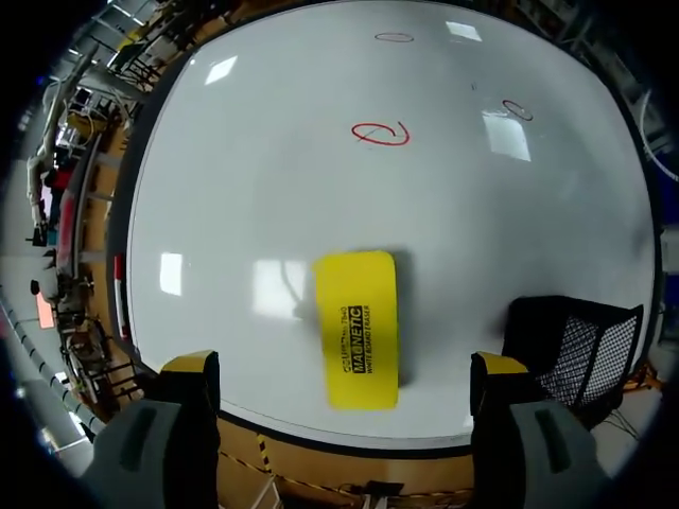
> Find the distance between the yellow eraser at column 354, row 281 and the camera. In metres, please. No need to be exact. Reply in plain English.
The depth of the yellow eraser at column 354, row 281 is 0.13 m.
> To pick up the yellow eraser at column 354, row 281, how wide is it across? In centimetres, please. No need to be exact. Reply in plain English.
The yellow eraser at column 354, row 281 is approximately 5 cm in width.
